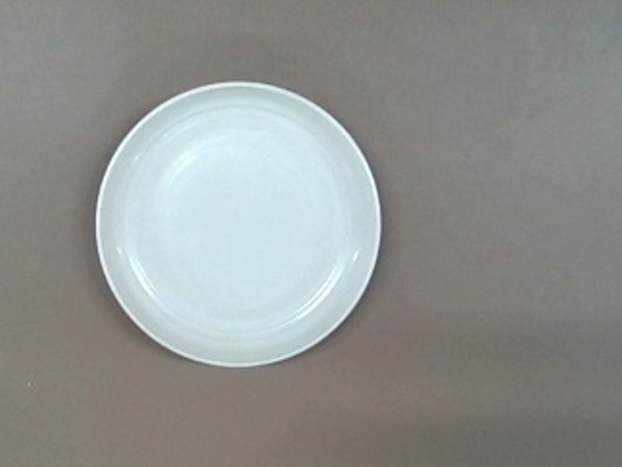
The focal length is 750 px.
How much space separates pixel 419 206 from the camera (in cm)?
55.4

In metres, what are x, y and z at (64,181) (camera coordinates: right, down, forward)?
(-0.178, -0.037, 0.527)

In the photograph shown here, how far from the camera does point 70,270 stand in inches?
20.97

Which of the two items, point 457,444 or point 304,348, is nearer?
point 304,348

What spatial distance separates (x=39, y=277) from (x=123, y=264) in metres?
0.07

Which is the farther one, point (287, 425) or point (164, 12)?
point (287, 425)

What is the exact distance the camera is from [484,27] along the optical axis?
0.55 metres

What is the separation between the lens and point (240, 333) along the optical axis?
1.773ft

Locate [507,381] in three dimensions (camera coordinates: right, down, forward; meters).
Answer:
(0.149, 0.113, 0.572)

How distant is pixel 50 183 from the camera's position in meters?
0.53

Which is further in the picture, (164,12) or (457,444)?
(457,444)

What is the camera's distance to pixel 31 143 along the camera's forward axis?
521 millimetres

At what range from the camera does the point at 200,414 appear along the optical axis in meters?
0.55

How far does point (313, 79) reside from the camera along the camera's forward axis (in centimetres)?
53.8

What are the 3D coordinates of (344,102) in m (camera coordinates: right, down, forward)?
(0.022, -0.091, 0.542)

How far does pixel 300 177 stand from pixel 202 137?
0.07 m

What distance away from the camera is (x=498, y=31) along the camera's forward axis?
54.9 cm

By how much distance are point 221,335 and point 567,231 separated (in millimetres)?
265

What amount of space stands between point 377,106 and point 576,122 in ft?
0.47

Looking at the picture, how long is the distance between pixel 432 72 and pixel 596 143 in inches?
5.13

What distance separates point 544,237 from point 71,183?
0.35 meters
